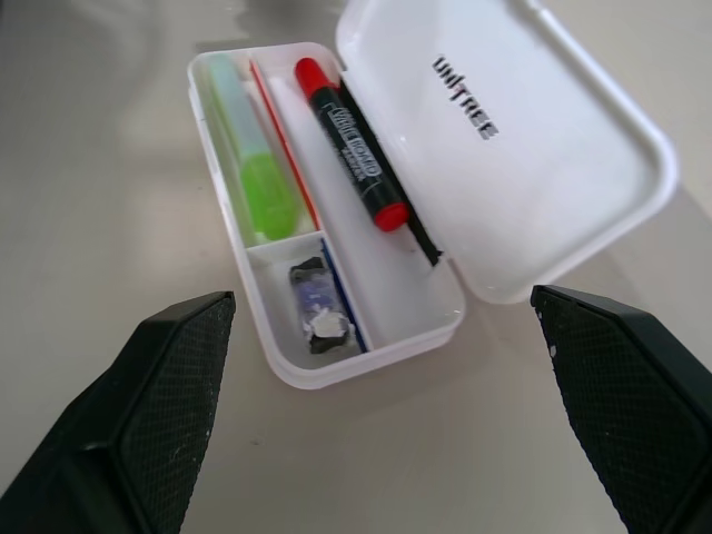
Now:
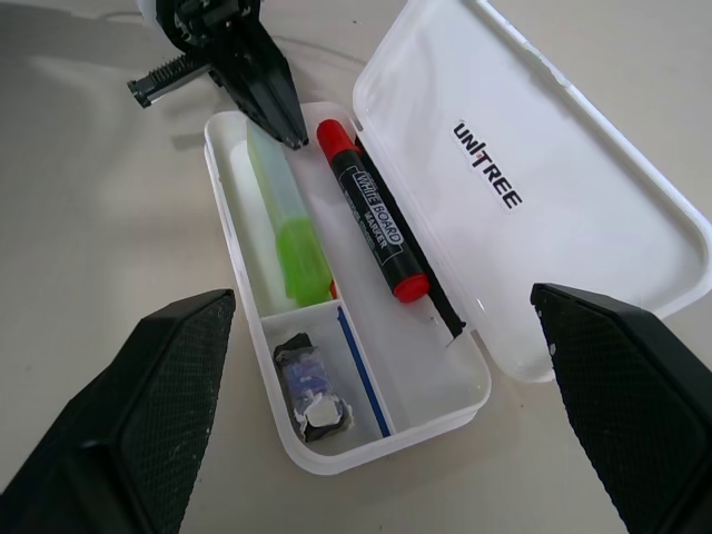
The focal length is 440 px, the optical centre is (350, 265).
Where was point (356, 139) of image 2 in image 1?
[339, 78]
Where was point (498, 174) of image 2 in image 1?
[475, 106]
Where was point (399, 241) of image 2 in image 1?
[376, 173]
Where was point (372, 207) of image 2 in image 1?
[348, 142]
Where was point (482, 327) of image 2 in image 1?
[458, 256]
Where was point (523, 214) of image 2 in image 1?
[499, 144]
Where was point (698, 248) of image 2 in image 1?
[655, 167]
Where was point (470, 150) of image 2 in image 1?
[448, 84]
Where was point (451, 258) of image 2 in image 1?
[429, 191]
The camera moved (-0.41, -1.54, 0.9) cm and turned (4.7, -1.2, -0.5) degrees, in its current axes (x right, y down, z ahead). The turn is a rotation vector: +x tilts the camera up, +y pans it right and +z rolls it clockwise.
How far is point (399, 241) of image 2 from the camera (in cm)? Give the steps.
Same point in image 1: (376, 173)
Lens distortion: small
Without the rotation = (376, 173) rotated by (-4.7, 1.2, 0.5) degrees = (385, 210)
Shift in y = 210 - 241 = -31 px
Pixels from centre = 210 - 265 = -55 px
Depth = (focal length * move down - pixels from centre * move ahead) / shift = (440 * (-1.54) - (-55) * 0.9) / (-31) = (-677.6 - (-49.5)) / (-31) = -628.1 / (-31) = 20.3 cm
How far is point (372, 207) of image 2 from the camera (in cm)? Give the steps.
Same point in image 1: (348, 142)
Lens distortion: small
Without the rotation = (348, 142) rotated by (-4.7, 1.2, 0.5) degrees = (358, 180)
Shift in y = 180 - 207 = -27 px
Pixels from centre = 180 - 265 = -85 px
Depth = (focal length * move down - pixels from centre * move ahead) / shift = (440 * (-1.54) - (-85) * 0.9) / (-27) = (-677.6 - (-76.5)) / (-27) = -601.1 / (-27) = 22.3 cm
